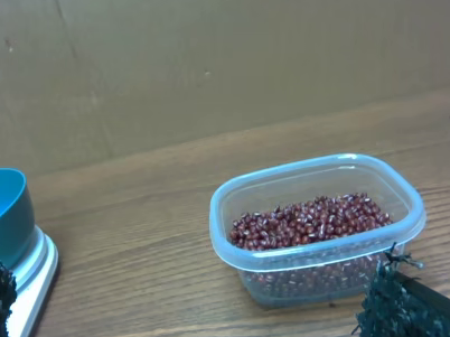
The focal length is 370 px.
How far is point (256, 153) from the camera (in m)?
0.54
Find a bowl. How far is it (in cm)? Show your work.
Location: (317, 271)
Endpoints: (217, 253), (422, 205)
Span in pixels = sqrt((422 - 217)^2 + (253 - 205)^2) = 211 px
Real span ≈ 15.0 cm
Distance from the camera = focal length * real span / span in pixels = 370 * 15.0 / 211 = 26.3 cm
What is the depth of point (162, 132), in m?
0.63
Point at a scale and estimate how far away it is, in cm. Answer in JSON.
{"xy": [34, 270], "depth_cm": 36.3}
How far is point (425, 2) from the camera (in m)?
0.54
